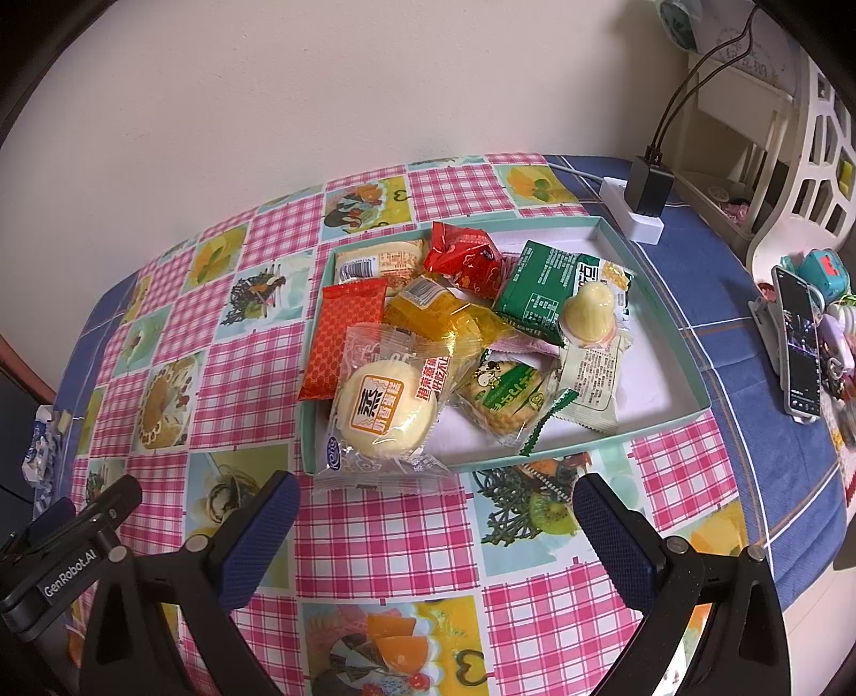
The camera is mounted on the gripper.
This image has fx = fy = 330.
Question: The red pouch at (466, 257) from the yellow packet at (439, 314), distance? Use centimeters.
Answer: 7.8

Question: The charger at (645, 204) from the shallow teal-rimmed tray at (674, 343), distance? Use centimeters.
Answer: 19.0

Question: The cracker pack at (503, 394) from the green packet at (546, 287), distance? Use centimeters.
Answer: 7.8

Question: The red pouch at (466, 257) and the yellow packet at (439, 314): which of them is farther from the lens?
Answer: red pouch

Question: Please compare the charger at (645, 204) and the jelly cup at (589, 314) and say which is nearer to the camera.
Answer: jelly cup

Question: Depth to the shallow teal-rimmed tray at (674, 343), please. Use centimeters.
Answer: 21.9

